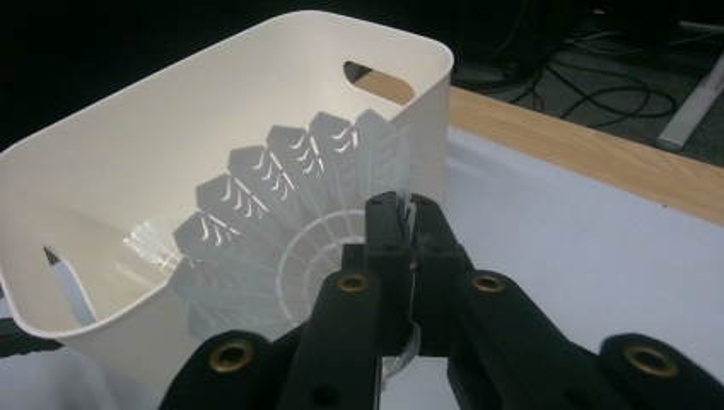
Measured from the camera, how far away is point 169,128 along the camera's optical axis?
0.295m

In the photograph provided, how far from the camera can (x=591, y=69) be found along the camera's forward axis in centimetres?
150.3

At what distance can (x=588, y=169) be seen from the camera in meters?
0.369

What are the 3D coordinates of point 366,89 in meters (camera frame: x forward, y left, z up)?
(0.529, -0.007, 0.163)

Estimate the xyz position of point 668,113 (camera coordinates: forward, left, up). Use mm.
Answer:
(1259, -1050, 310)

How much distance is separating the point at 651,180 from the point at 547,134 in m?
0.109

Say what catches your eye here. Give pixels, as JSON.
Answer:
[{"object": "fanned skirt", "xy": [282, 226]}]

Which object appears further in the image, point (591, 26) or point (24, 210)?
point (591, 26)

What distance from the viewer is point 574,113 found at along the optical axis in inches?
52.92

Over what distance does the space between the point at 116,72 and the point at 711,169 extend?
0.991m

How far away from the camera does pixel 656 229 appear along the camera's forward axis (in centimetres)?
28.9

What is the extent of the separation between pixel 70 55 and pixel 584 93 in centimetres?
159.1

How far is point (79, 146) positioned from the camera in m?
0.255

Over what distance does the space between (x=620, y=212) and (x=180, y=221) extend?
0.379 m

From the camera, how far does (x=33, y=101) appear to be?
73.6 cm

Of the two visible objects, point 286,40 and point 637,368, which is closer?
point 637,368

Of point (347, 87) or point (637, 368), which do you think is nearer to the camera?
point (637, 368)

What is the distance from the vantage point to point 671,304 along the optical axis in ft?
0.817
